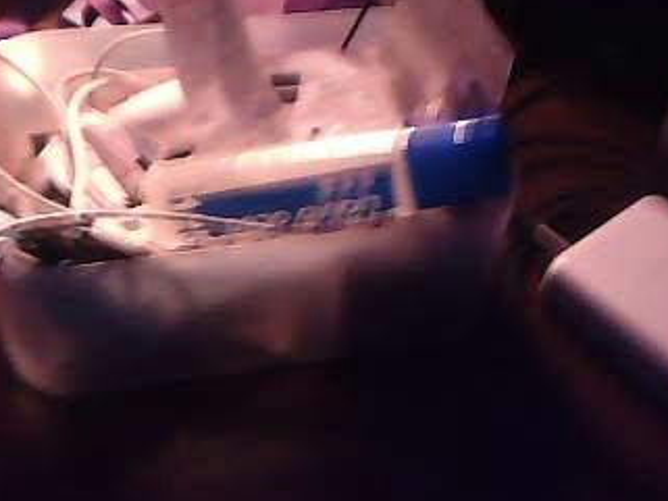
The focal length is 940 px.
closest between pixel <105, 82> and pixel <78, 3>: Pixel <105, 82>
pixel <644, 337> z-depth: 42.3 centimetres
can see the box: Yes
